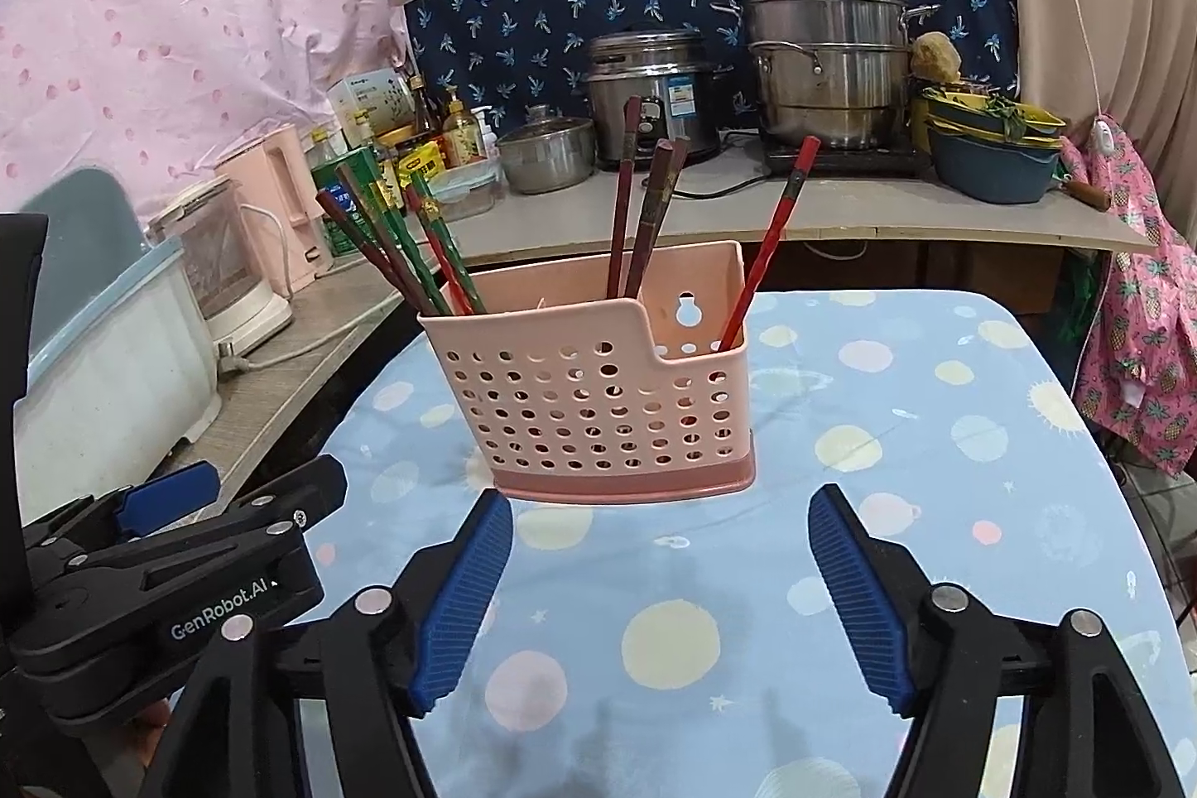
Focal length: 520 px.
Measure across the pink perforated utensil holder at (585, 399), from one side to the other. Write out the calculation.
Physical size: about 15.9 cm
Edge pixels: (577, 258), (604, 503)
Apparent size = sqrt((604 - 577)^2 + (503 - 258)^2) = 246 px
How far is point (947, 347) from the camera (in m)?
0.41
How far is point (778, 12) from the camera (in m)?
0.63
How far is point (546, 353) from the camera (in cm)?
26.9
